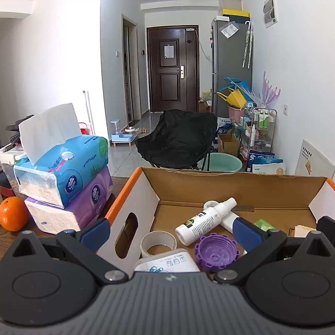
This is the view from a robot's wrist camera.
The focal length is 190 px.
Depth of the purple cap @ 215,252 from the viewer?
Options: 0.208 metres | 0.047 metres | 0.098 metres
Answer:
0.208 metres
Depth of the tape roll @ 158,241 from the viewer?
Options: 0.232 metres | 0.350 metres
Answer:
0.232 metres
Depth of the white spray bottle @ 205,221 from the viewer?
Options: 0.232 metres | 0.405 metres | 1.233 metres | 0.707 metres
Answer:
0.232 metres
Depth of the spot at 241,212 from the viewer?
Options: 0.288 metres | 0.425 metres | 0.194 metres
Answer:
0.288 metres
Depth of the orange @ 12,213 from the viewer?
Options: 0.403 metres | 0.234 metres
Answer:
0.234 metres
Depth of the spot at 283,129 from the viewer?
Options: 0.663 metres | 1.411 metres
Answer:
1.411 metres
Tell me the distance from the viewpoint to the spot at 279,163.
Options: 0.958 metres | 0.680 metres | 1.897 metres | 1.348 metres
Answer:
1.348 metres
